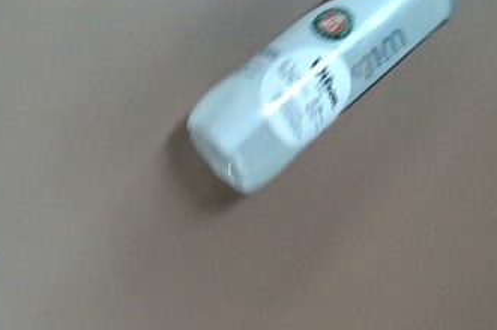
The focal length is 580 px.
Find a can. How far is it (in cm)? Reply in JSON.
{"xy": [260, 117], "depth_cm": 38.9}
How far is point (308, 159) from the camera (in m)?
0.48
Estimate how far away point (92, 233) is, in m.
0.43
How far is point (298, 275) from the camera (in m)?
0.49
